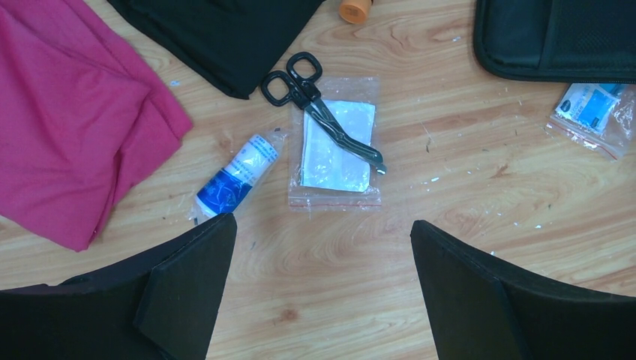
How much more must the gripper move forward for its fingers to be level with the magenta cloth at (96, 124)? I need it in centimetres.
12.8 centimetres

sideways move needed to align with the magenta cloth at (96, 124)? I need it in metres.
left by 0.195 metres

